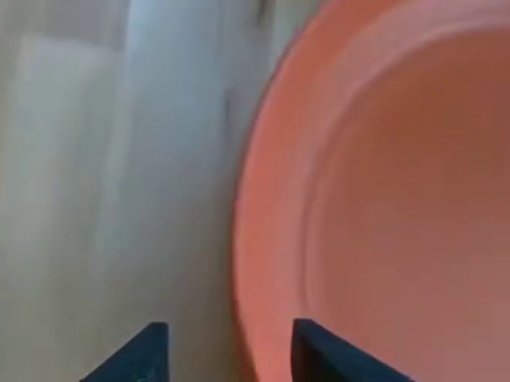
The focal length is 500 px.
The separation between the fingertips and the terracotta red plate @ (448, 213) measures 80 millimeters.
